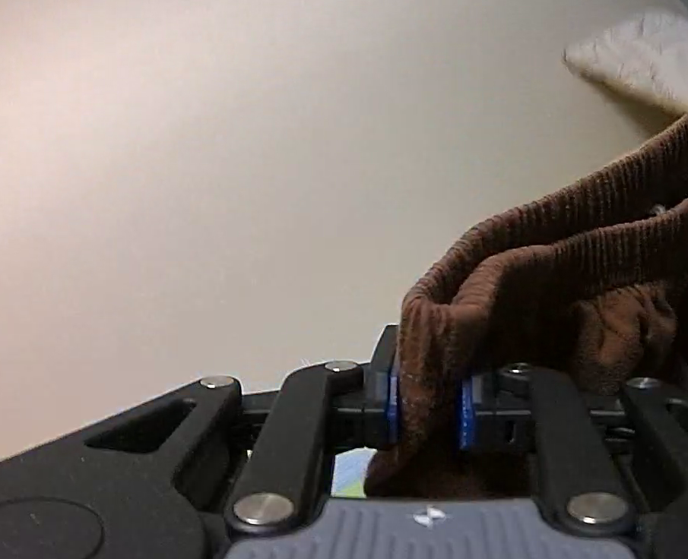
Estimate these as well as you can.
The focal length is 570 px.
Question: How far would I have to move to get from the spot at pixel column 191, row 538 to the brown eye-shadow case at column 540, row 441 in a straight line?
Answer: No brown eye-shadow case visible

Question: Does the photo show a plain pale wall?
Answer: Yes

